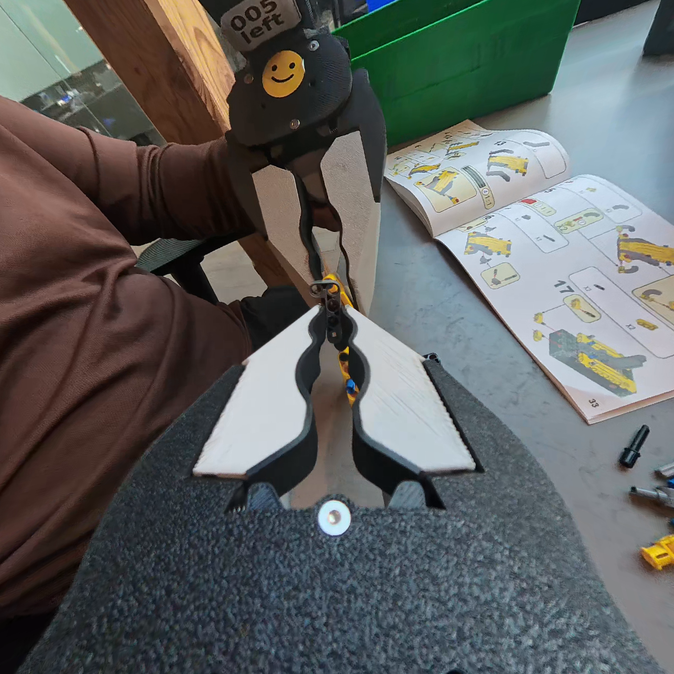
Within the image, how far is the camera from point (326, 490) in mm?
173

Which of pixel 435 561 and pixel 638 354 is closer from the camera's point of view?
pixel 435 561

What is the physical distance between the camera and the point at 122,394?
23.8cm

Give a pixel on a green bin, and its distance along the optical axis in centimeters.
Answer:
[455,62], 30.9 centimeters

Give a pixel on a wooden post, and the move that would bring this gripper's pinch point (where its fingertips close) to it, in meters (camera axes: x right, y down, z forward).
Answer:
(164, 73), offset (-0.357, -0.533, 0.433)

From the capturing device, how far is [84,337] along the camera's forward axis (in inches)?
9.24

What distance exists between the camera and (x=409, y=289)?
24.0cm

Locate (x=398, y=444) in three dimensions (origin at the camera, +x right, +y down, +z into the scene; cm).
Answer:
(1.5, 2.6, 6.9)

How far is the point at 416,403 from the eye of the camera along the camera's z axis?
81 millimetres

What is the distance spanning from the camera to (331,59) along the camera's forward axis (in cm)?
15.0

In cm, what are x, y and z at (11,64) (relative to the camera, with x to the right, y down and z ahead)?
(-266.9, -223.4, 232.0)

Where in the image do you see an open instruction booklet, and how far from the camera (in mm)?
(547,273), 199 mm

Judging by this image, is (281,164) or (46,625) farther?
(46,625)

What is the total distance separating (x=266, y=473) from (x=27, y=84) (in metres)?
4.160

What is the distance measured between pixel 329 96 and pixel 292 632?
203 millimetres

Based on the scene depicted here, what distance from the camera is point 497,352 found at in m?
0.186

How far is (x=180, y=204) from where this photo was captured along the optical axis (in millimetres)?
347

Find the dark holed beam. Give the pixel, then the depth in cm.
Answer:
(334, 323), 14.8 cm

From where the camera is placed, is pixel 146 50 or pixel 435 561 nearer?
pixel 435 561

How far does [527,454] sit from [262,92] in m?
0.209

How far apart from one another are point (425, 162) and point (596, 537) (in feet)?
1.105
